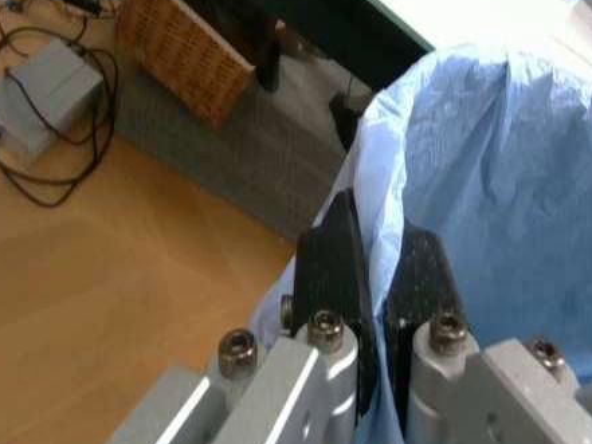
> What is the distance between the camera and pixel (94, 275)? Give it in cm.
88.3
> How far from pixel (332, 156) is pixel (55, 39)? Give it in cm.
74.0
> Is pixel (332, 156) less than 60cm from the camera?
No.
